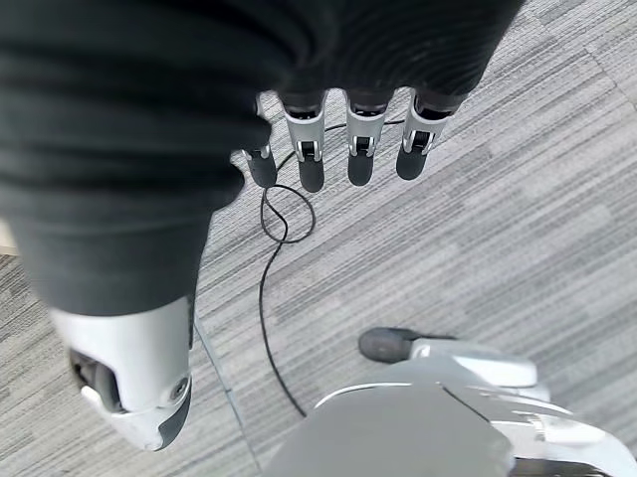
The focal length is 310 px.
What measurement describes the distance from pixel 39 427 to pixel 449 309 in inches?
36.59

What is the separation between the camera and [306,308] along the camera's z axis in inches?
23.71

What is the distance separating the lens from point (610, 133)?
1.678 ft

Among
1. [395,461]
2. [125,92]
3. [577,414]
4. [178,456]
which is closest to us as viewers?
[125,92]

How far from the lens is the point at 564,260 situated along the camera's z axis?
51.0cm

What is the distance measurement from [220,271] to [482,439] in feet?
1.85

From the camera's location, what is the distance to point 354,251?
590mm

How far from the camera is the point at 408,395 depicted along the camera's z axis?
0.20 metres

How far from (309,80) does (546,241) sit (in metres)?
0.59

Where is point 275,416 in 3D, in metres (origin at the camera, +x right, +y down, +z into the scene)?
(-0.051, 0.313, 0.598)

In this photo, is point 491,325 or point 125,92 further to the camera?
point 491,325

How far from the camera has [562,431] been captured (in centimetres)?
17.8

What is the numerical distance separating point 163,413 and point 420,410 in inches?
5.98

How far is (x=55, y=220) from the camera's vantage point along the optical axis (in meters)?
0.05

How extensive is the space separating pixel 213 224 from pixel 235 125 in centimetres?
63.2

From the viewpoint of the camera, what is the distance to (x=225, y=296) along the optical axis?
64.5cm

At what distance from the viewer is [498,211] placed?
53.8 centimetres

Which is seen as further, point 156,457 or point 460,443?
point 156,457

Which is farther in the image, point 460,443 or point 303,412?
point 303,412

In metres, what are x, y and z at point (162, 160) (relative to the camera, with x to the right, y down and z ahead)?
(-0.023, -0.015, 0.052)

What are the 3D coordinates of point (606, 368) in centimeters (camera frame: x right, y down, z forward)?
(47.2, 18.1, 48.2)

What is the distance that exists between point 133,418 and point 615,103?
76.7cm

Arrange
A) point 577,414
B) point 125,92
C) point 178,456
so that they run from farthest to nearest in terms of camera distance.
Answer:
point 178,456 > point 577,414 > point 125,92
